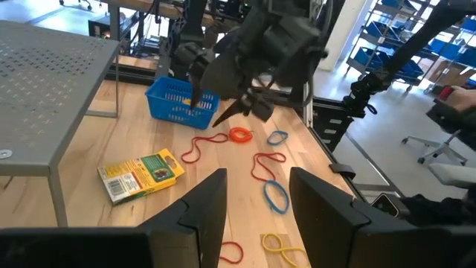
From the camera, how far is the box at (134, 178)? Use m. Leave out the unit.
0.367
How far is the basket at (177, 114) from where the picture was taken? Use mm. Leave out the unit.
519
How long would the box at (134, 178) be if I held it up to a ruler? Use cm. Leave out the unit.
11.4
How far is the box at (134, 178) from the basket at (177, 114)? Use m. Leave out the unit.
0.190
